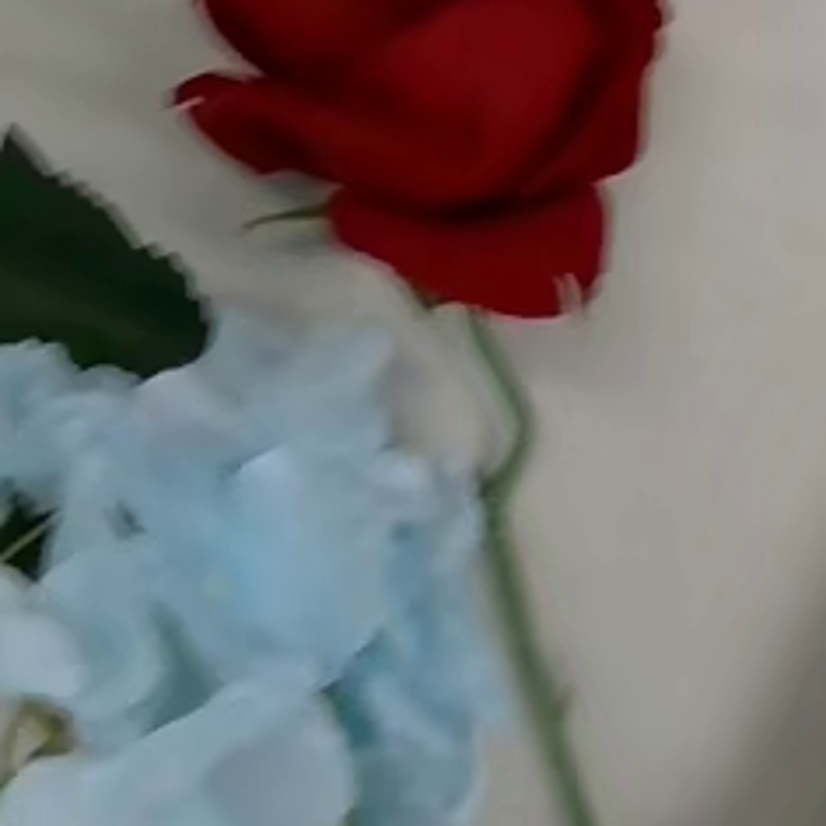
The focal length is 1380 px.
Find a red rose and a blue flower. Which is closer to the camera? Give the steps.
Red rose: at (463, 61), depth: about 21.9 cm
Blue flower: at (250, 600), depth: about 24.8 cm
Depths: 21.9 < 24.8
Answer: red rose
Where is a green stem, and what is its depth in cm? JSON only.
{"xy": [516, 614], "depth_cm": 32.7}
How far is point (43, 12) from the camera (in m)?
0.276
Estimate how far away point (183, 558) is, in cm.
24.9
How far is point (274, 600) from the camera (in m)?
0.248
